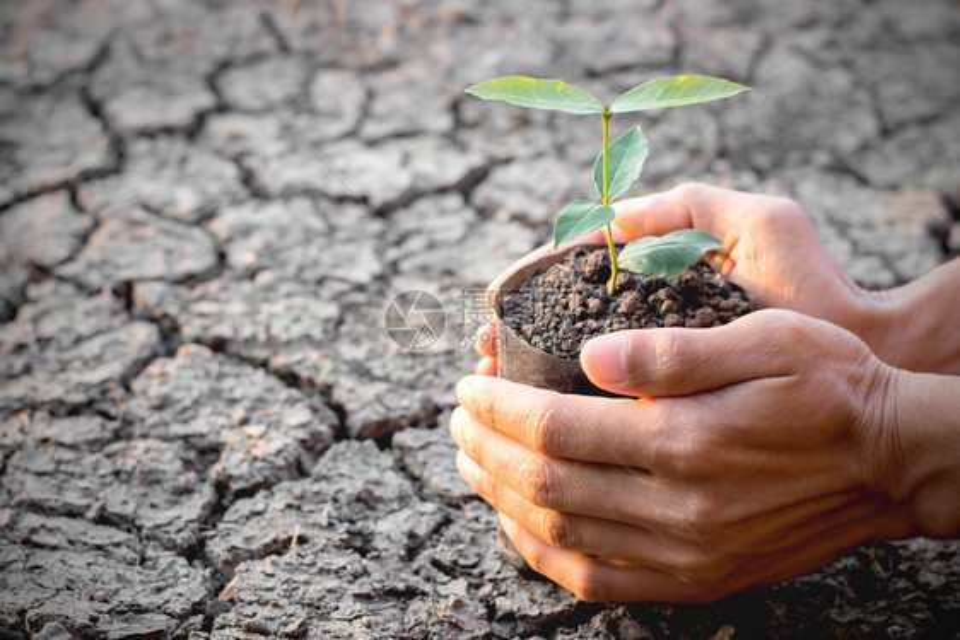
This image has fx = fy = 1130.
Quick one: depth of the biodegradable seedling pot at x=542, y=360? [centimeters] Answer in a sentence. From the viewpoint of this photo, the biodegradable seedling pot at x=542, y=360 is 39.4 centimeters away.
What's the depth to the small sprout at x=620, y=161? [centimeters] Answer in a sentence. Measured from the camera, the small sprout at x=620, y=161 is 39.7 centimeters away.
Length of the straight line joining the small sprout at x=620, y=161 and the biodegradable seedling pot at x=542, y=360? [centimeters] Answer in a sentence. A string stretched from the small sprout at x=620, y=161 to the biodegradable seedling pot at x=542, y=360 would measure 7.6 centimeters.
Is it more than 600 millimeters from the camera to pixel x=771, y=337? no
